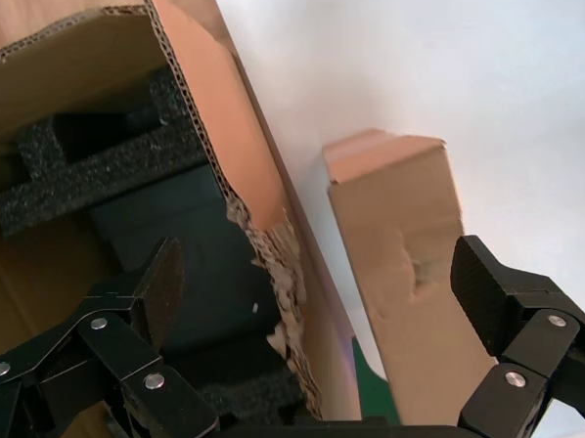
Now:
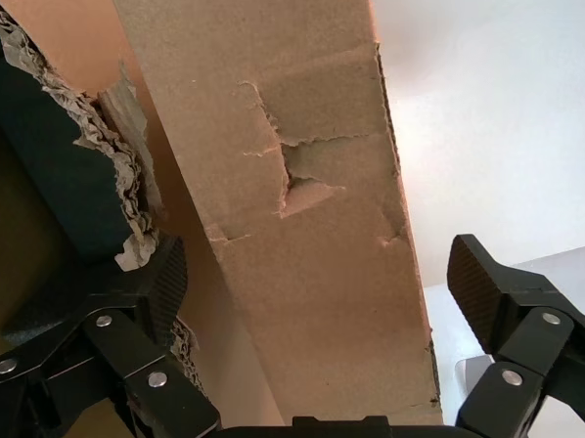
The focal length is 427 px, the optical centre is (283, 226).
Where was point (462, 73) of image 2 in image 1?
[475, 193]
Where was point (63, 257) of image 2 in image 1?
hidden
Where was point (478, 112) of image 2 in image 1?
[491, 221]
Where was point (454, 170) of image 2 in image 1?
hidden
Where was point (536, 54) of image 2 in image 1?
[529, 177]
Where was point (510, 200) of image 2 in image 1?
hidden
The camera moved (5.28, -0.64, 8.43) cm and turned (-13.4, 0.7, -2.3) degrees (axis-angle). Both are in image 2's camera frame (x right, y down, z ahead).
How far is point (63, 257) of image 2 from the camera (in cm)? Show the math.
In image 1: hidden, so can't triangulate
Depth by eye ≈ 42.2 cm
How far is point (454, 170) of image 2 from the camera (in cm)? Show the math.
In image 1: hidden, so can't triangulate
Depth by eye ≈ 34.4 cm
